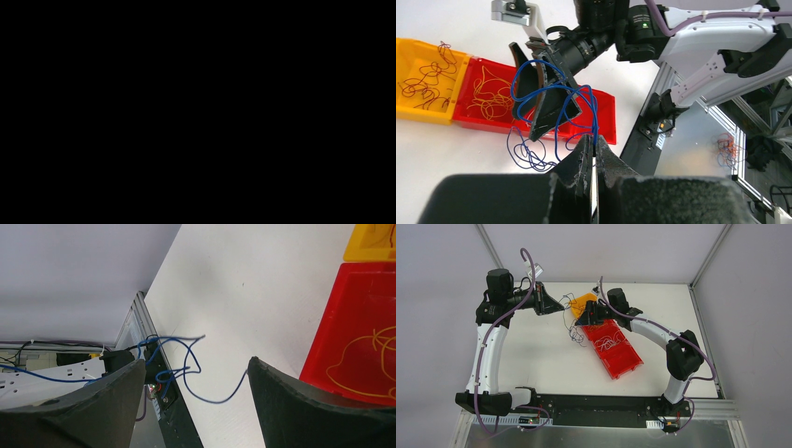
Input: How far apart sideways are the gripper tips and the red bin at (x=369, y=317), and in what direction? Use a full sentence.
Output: The lateral offset of the red bin at (x=369, y=317) from the gripper fingertips is 7.4 in right.
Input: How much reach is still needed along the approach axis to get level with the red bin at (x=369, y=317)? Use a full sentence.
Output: Looking down the gripper's axis, the fingertips are behind the red bin at (x=369, y=317) by 2.9 in.
